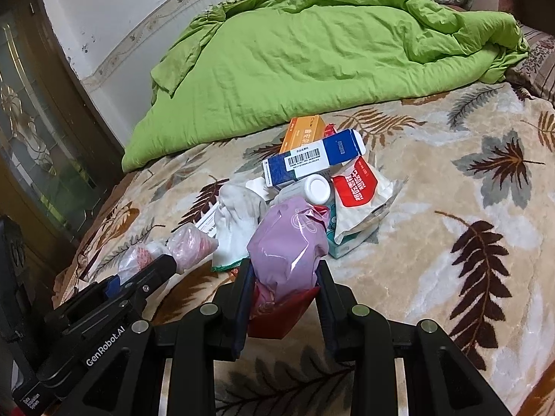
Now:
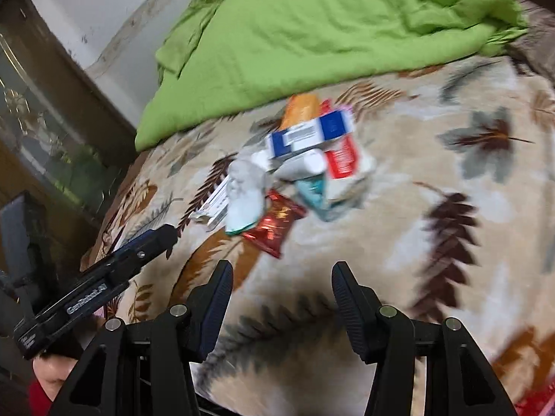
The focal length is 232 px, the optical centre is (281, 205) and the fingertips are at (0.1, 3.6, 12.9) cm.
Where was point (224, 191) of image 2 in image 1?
[212, 220]
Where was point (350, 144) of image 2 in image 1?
[362, 168]
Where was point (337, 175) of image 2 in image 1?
[349, 204]
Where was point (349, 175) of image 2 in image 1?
[364, 203]
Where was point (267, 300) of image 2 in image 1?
[263, 353]
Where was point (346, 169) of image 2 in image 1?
[360, 196]
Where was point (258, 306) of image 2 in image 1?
[252, 360]
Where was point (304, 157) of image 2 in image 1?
[305, 185]
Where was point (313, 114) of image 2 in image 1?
[317, 136]
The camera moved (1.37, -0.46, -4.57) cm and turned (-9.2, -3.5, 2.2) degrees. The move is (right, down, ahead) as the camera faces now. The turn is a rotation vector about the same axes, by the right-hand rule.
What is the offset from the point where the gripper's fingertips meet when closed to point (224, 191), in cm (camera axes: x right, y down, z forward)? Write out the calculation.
In image 1: (212, 220)
Lens distortion: small
With the camera's turn undone = (212, 220) rotated by (9.2, 3.5, -2.2) degrees = (227, 185)
Parallax in y = 185 − 191 = -6 px, too small to triangulate
Depth by eye ≈ 35.7 cm
Right of the camera = (x − centre x) × depth ÷ focal length = (224 − 281) × 35.7 ÷ 232 = -8.8 cm
Down from the camera = (y − centre y) × depth ÷ focal length = (191 − 205) × 35.7 ÷ 232 = -2.2 cm
From the fingertips = (right, down, depth) − fingertips = (-8.8, -2.2, 35.7) − (0.1, 3.6, 12.9) = (-8.9, -5.8, 22.8) cm
If I closed now, would that point be between the fingertips? no
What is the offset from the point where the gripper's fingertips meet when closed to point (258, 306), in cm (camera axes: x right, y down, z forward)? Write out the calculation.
In image 1: (252, 360)
Lens distortion: too large to triangulate
Depth by eye ≈ 22.4 cm
Right of the camera ≈ -2.4 cm
Down from the camera ≈ 10.5 cm
From the fingertips = (right, down, depth) − fingertips = (-2.4, 10.5, 22.4) − (0.1, 3.6, 12.9) = (-2.5, 6.9, 9.5) cm
If I closed now, would that point be between the fingertips? no
